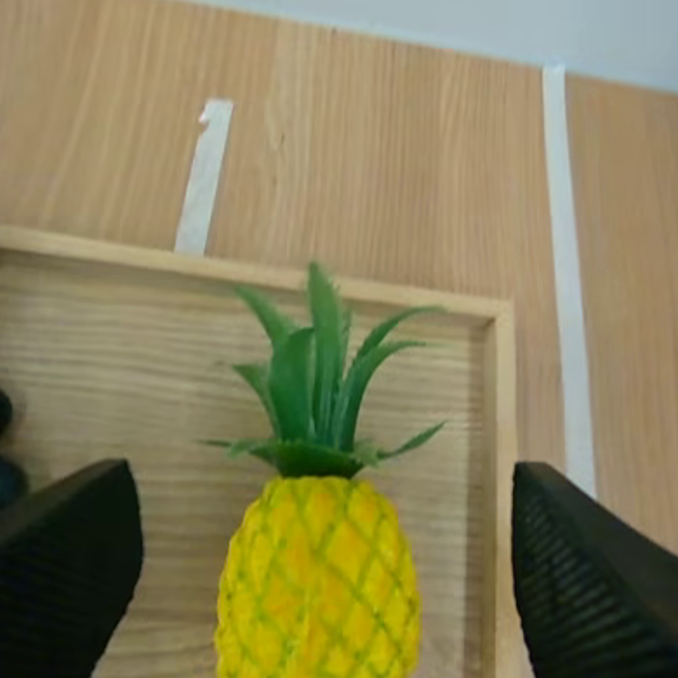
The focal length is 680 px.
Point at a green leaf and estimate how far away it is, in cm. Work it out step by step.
Position in the image: (287, 381)
Endpoints: (291, 334), (291, 440)
Size in pixels = 440 − 334 = 106 px
Physical size ≈ 3.2 cm
Depth = focal length × physical size ÷ size in pixels = 680 × 3.2 ÷ 106 = 20.5 cm
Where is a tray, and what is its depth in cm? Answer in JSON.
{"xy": [113, 343], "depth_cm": 24.4}
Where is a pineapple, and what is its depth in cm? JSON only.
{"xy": [319, 604], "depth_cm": 16.9}
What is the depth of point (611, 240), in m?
0.318
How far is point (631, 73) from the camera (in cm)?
36.0
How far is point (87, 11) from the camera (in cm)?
31.3
